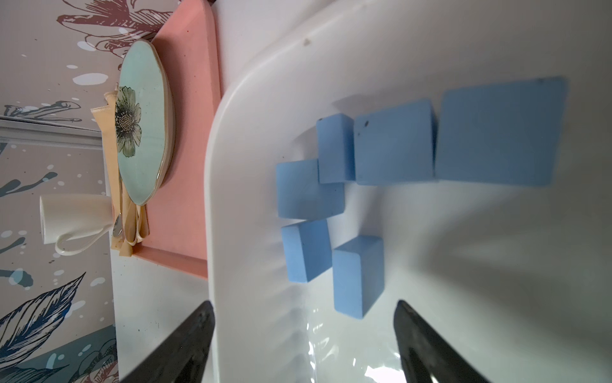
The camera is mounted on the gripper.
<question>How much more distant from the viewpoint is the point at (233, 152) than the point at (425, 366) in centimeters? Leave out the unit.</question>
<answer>3.7</answer>
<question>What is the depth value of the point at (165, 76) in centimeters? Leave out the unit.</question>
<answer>23.5</answer>
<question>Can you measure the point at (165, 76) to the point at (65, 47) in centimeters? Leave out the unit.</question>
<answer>19.7</answer>
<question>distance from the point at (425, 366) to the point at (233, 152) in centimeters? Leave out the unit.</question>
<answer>11.4</answer>
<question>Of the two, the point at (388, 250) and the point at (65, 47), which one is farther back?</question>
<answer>point at (65, 47)</answer>
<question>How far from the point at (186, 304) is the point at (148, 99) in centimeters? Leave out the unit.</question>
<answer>26.2</answer>
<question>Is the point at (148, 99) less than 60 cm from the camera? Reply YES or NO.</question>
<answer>YES</answer>
